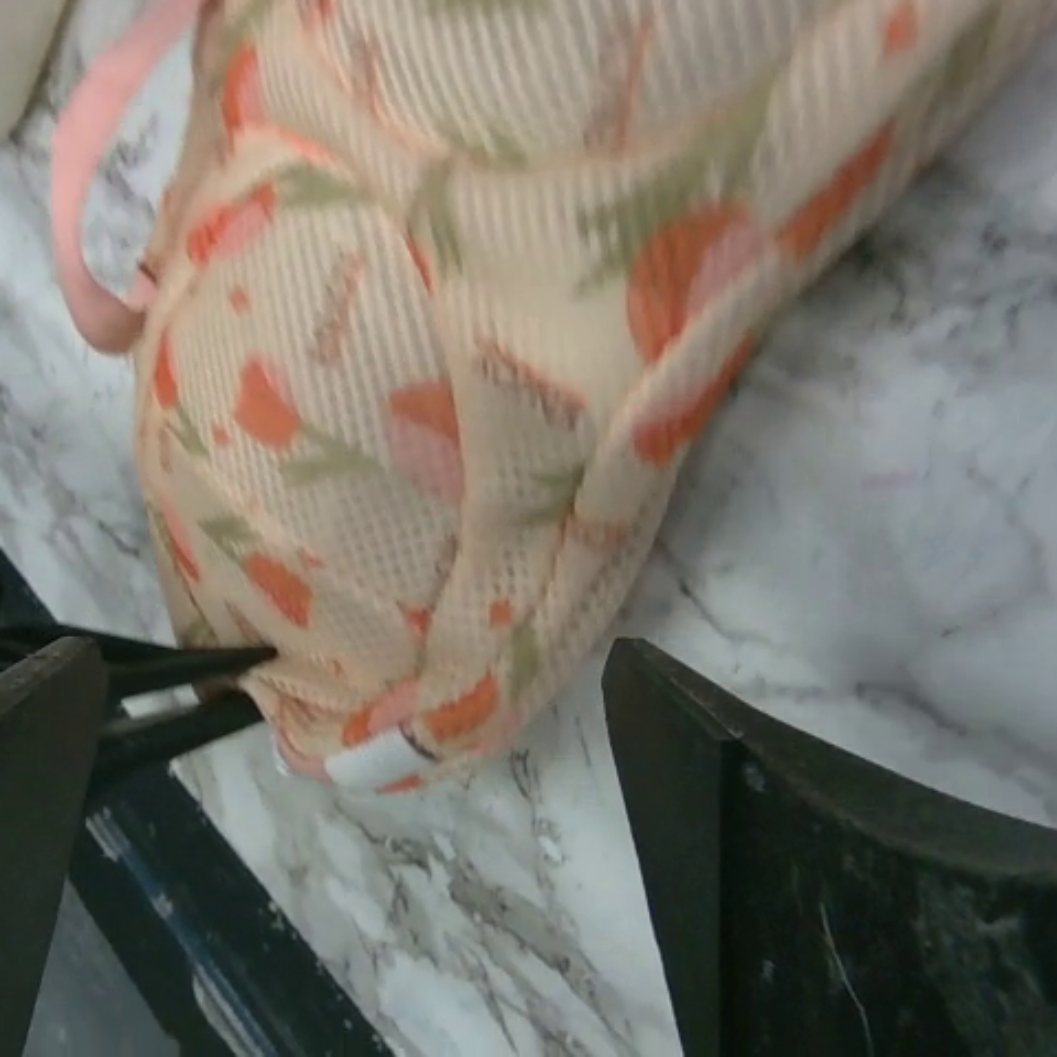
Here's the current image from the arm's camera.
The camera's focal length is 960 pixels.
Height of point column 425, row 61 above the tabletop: 0.04 metres
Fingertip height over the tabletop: 0.08 metres
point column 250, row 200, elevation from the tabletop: 0.04 metres
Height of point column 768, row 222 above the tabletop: 0.03 metres
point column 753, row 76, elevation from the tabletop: 0.04 metres
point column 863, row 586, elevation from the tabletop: 0.00 metres
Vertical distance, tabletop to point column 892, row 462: 0.00 metres
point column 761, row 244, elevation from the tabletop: 0.03 metres
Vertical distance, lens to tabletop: 0.17 metres
